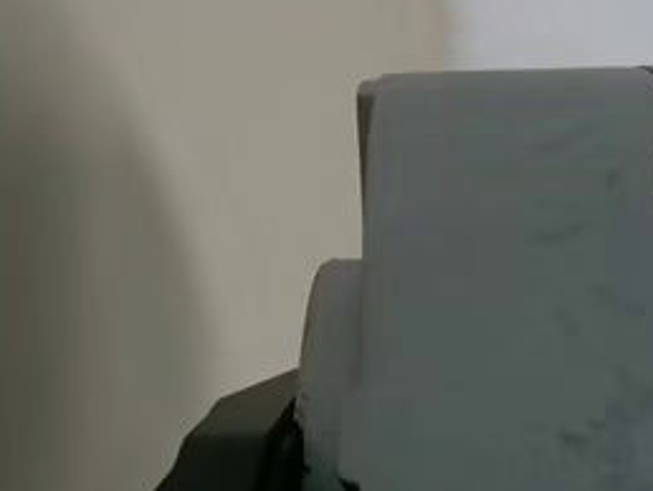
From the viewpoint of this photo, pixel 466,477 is 6.7 centimetres away.
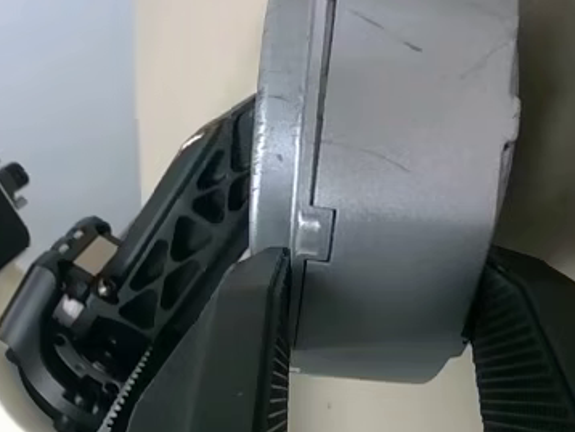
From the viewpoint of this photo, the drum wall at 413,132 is 8.1 centimetres away.
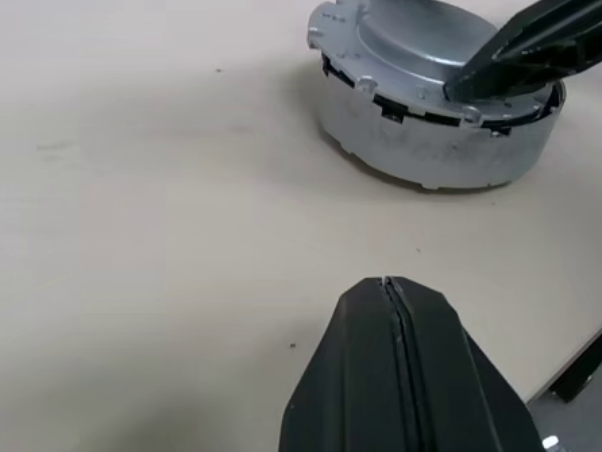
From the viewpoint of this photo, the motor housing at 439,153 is 17.0 centimetres away.
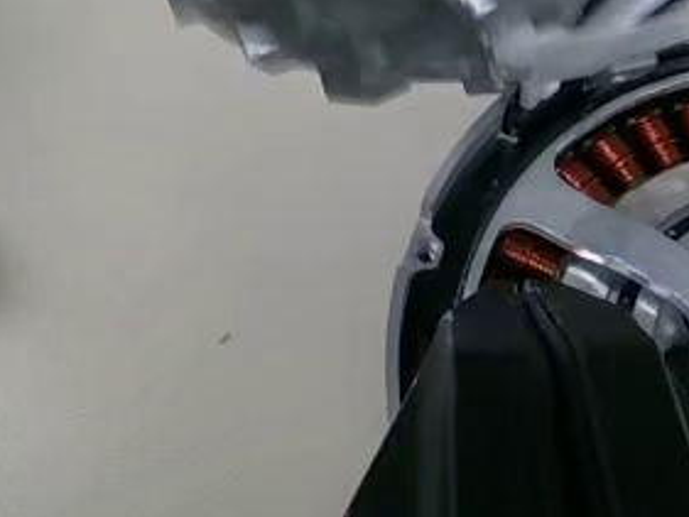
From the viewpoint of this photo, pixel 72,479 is 14.1 centimetres away.
